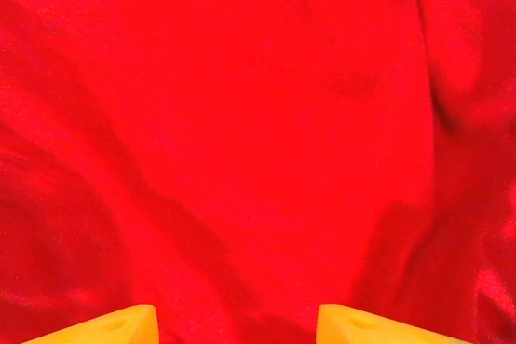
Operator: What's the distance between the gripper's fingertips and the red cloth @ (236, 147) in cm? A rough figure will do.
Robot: About 12 cm.
